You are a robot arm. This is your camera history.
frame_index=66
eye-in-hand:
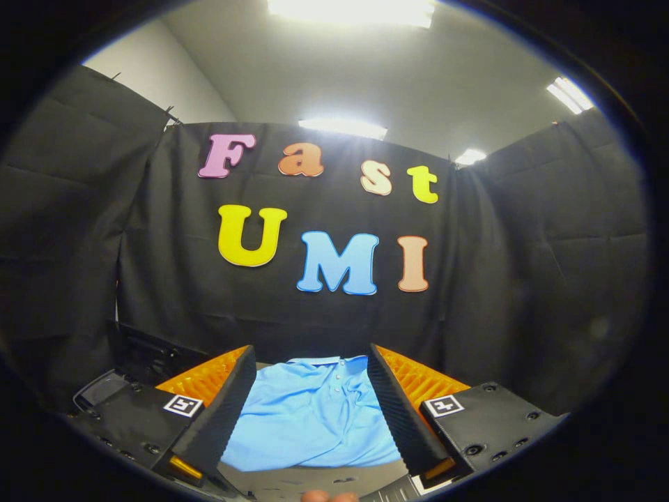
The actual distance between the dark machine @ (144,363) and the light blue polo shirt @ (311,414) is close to 47cm.
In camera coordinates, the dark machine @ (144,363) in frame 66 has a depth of 36cm.
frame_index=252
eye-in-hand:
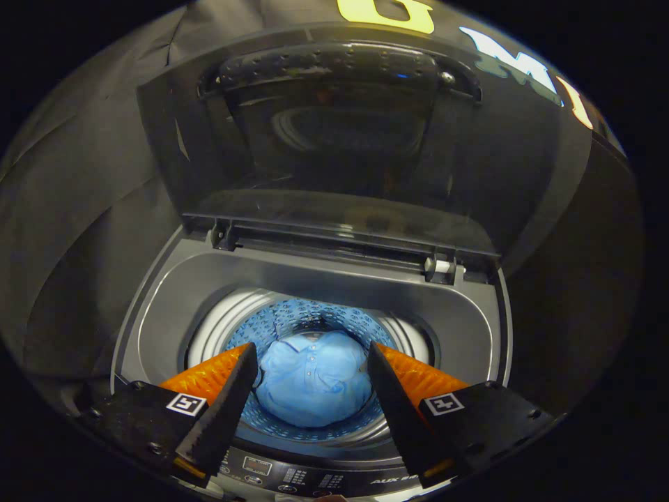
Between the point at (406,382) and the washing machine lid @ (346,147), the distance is 18cm.
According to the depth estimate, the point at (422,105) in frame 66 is 194cm from the camera.
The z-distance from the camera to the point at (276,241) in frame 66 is 100cm.
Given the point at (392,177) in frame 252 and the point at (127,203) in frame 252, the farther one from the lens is the point at (127,203) in frame 252.
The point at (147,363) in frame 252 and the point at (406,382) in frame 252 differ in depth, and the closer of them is the point at (406,382) in frame 252.
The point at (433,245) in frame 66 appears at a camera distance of 105cm.
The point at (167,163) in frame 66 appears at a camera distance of 88cm.
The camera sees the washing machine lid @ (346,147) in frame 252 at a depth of 16cm.
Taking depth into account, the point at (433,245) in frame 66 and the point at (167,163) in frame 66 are 146cm apart.
